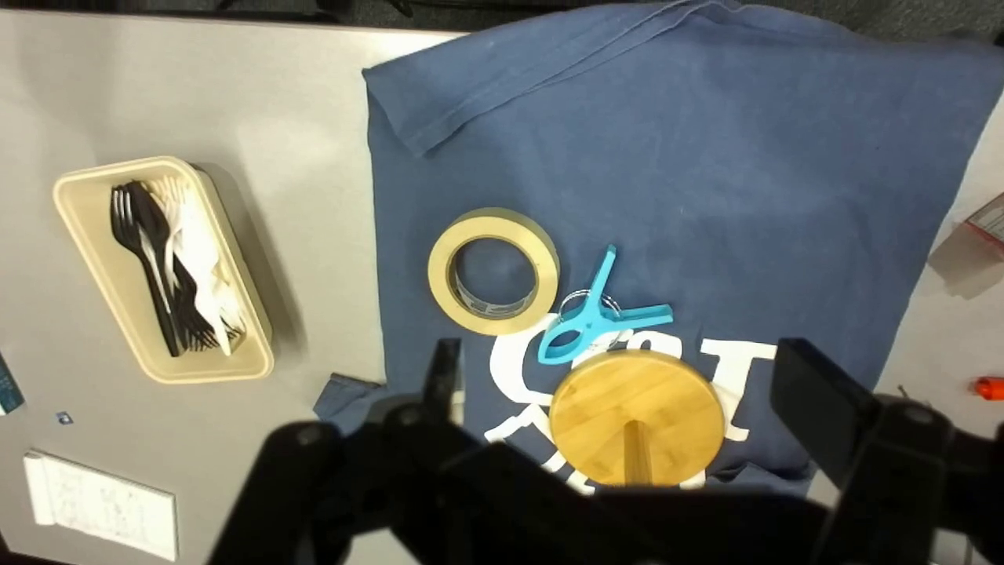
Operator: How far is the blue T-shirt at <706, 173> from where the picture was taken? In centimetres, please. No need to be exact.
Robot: 45
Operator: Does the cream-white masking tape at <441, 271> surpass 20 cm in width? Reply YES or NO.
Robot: NO
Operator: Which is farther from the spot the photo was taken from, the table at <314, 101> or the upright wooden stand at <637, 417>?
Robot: upright wooden stand
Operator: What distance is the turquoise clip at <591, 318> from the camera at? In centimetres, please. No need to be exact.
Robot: 49
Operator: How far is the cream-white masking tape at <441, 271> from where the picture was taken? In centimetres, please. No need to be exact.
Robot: 50
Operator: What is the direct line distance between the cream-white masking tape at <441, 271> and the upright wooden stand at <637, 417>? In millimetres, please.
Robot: 233
